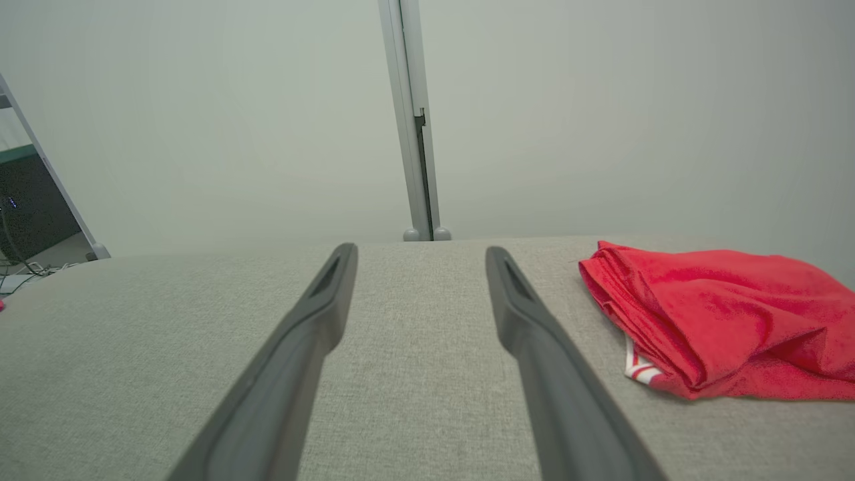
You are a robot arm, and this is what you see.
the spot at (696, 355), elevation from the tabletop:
24 millimeters
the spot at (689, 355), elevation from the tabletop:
21 millimeters
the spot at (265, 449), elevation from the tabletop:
146 millimeters
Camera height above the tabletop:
198 millimeters
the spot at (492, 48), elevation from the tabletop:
226 millimeters
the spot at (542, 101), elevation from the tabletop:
131 millimeters
